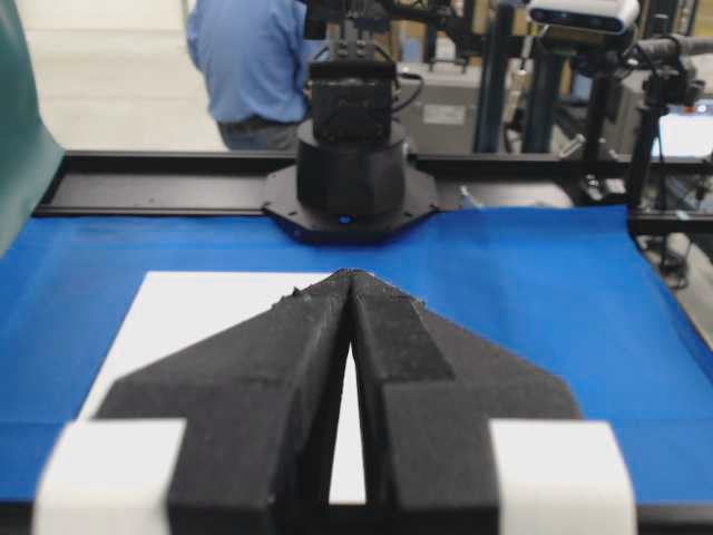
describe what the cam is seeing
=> Two dark gripper fingers point out over a white sheet on a blue-covered table, with a black robot base at the far edge and a person in a blue shirt behind it.
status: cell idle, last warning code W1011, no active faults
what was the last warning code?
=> The last warning code was W1011.
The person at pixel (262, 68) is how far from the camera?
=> 202.2 cm
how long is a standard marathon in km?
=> A standard marathon is about 42.2 km long.
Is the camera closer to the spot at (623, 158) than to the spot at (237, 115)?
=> Yes
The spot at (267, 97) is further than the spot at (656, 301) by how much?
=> 140.6 cm
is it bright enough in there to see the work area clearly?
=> Yes, the work area is well lit.
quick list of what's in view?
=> Gripper fingers, white sheet, blue table cover, black robot base, person, camera
